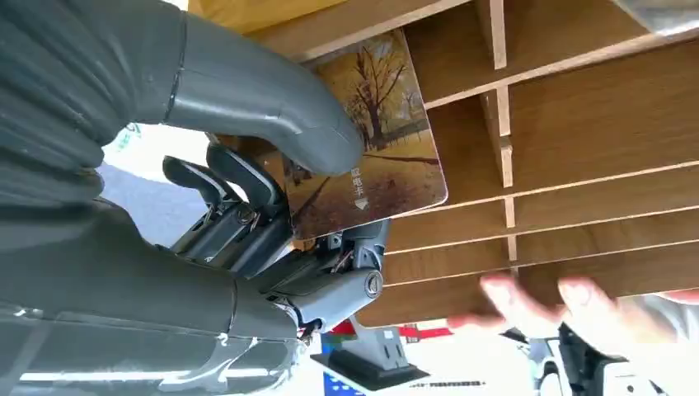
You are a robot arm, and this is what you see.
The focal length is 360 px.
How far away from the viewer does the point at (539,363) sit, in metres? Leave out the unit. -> 1.7
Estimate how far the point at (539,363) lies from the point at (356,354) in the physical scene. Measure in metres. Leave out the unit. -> 1.0
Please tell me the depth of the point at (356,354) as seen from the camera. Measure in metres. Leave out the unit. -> 1.4
